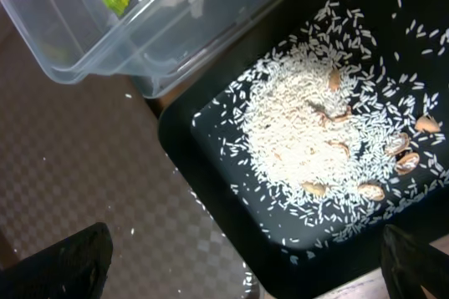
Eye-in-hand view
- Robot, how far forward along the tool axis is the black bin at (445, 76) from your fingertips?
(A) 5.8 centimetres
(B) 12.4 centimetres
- (B)
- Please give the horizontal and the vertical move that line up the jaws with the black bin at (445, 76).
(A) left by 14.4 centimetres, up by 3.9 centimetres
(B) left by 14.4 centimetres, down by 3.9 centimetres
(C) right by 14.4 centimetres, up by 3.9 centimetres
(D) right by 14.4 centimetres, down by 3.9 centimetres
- (C)
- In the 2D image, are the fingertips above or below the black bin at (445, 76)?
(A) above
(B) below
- (B)
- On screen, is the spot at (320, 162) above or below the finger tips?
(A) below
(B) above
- (B)
